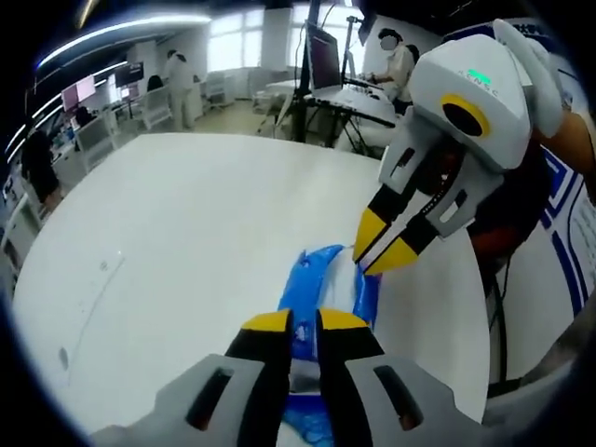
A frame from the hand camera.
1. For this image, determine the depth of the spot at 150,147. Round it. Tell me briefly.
The spot at 150,147 sits about 48 cm away.
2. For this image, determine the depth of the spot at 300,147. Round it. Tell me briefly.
The spot at 300,147 sits about 47 cm away.
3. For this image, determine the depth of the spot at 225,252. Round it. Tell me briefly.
The spot at 225,252 sits about 24 cm away.
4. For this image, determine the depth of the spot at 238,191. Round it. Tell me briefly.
The spot at 238,191 sits about 33 cm away.
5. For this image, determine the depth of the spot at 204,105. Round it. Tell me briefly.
The spot at 204,105 sits about 322 cm away.
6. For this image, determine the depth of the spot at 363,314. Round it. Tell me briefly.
The spot at 363,314 sits about 14 cm away.
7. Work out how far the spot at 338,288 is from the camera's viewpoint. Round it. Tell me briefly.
It's roughly 16 cm from the lens.
